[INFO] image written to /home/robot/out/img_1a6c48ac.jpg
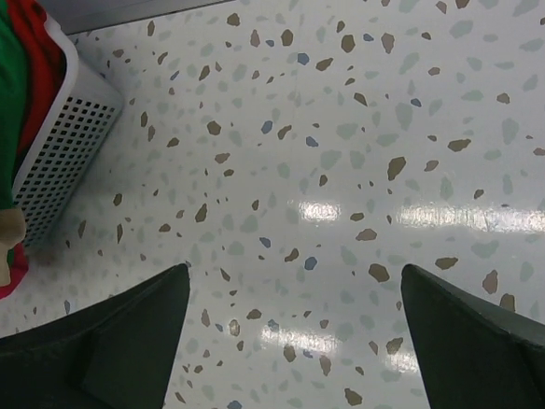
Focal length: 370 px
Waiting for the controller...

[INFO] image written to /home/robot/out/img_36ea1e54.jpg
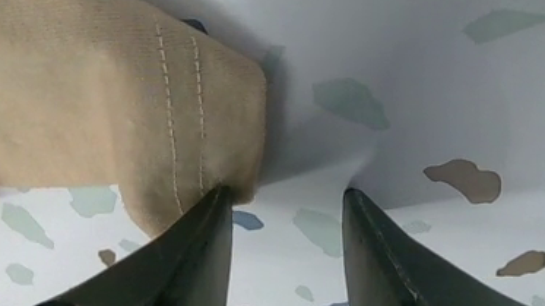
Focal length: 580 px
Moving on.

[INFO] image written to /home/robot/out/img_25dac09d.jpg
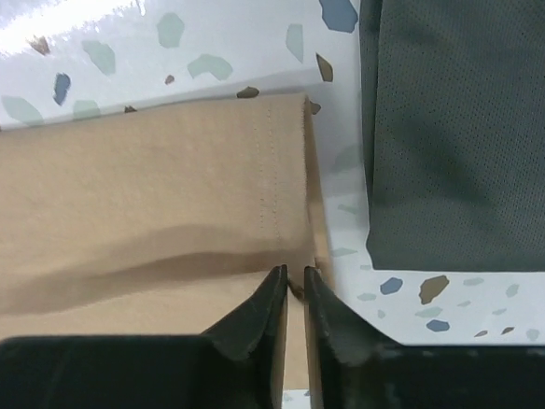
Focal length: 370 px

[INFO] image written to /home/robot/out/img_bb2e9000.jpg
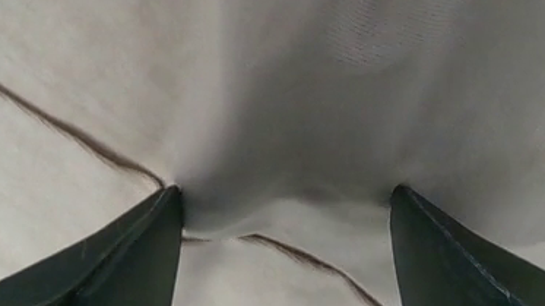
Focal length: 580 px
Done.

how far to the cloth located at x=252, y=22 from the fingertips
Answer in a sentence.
That's about 2.0 in.
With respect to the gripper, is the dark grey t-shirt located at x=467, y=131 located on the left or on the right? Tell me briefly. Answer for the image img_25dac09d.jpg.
Going by the photo, right.
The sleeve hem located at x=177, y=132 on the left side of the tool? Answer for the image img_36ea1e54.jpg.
yes
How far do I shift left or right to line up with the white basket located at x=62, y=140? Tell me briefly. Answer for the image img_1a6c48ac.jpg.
11.0 in left.
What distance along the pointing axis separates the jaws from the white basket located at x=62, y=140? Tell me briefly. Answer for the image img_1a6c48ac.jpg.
Around 10.9 in to go.
